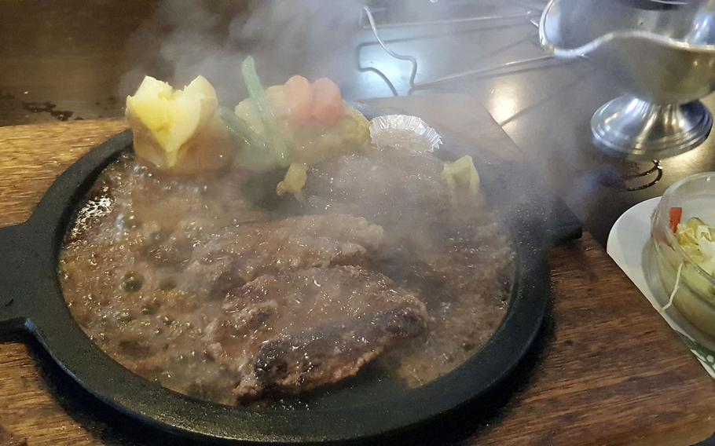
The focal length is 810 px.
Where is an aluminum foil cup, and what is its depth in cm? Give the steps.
Pixel: (404, 133)
Edge pixels: (370, 127), (441, 140)
Apparent size = √((441 − 370)² + (140 − 127)²) = 72 px
Actual size ≈ 4.6 cm
Depth = focal length × actual size / apparent size = 810 × 4.6 / 72 = 51.7 cm
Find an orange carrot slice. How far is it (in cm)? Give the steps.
Pixel: (298, 100)
Edge pixels: (297, 76), (299, 124)
Apparent size = √((299 − 297)² + (124 − 76)²) = 48 px
Actual size ≈ 2.8 cm
Depth = focal length × actual size / apparent size = 810 × 2.8 / 48 = 47.2 cm
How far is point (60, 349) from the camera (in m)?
0.374
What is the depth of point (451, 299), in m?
0.414
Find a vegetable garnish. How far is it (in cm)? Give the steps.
Pixel: (265, 111)
Edge pixels: (245, 59), (285, 166)
Apparent size = √((285 − 245)² + (166 − 59)²) = 114 px
Actual size ≈ 6.6 cm
Depth = focal length × actual size / apparent size = 810 × 6.6 / 114 = 46.9 cm
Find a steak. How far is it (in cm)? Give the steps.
Pixel: (312, 327)
Edge pixels: (211, 349), (422, 304)
Apparent size = √((422 − 211)² + (349 − 304)²) = 216 px
Actual size ≈ 10.1 cm
Depth = focal length × actual size / apparent size = 810 × 10.1 / 216 = 37.9 cm
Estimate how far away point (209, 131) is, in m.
0.464
